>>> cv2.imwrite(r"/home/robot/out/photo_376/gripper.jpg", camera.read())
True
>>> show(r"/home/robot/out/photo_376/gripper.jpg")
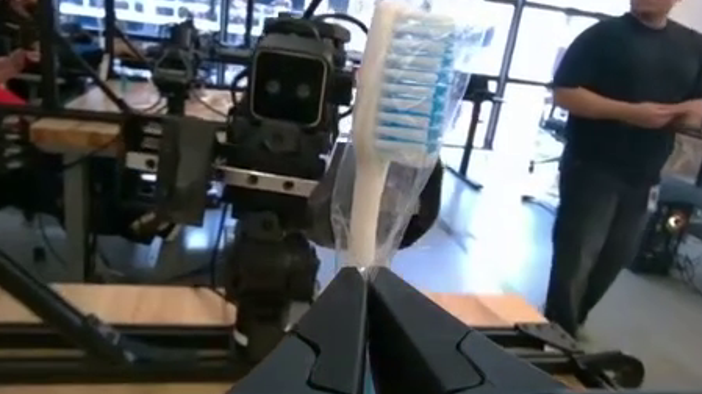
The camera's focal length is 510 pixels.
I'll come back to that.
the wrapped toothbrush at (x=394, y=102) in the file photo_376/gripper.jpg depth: 108 mm.
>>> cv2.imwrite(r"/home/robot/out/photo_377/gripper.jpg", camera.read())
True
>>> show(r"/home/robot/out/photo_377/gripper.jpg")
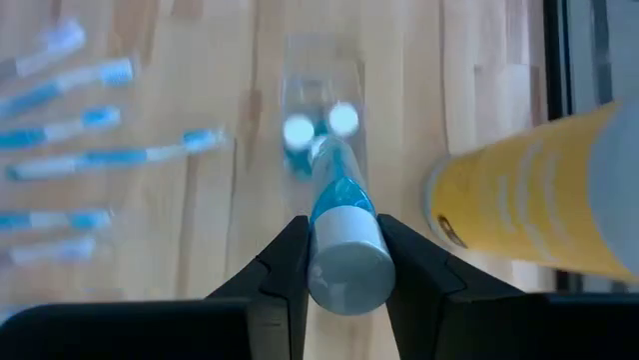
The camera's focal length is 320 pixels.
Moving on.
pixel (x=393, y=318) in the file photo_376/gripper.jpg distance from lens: 83 mm.
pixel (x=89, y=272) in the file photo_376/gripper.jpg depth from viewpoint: 1452 mm.
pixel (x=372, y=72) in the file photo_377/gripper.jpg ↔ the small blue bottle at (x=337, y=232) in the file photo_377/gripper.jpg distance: 306 mm.
